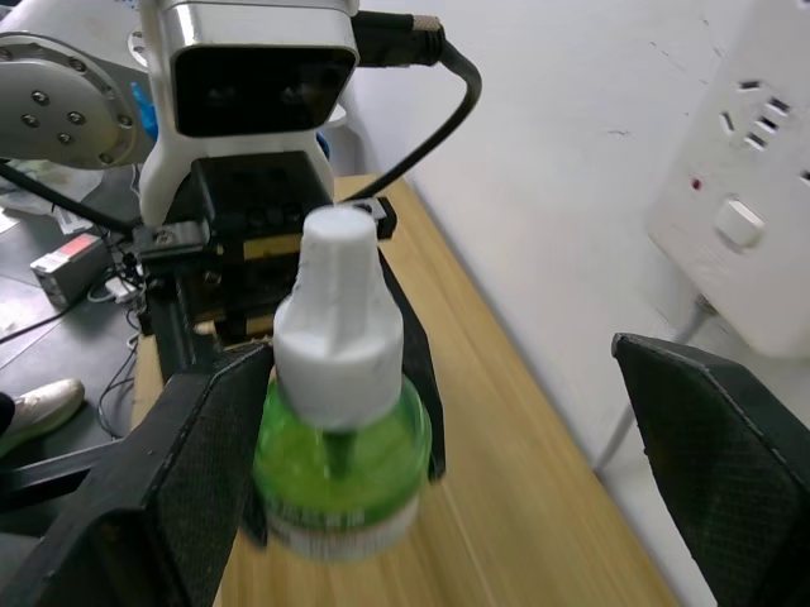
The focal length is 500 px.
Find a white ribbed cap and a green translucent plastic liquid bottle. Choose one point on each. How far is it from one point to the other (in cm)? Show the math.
White ribbed cap: pixel (338, 323), depth ≈ 8.9 cm
Green translucent plastic liquid bottle: pixel (338, 492), depth ≈ 10.0 cm
Difference across the image ≈ 3.5 cm
Depth difference = 10.0 - 8.9 = 1.1 cm
Distance = √(difference across the image² + depth difference²) = √(3.5² + 1.1²) = 3.7 cm
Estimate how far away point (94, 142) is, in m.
0.207
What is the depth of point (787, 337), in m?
0.174
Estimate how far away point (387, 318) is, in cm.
9.3
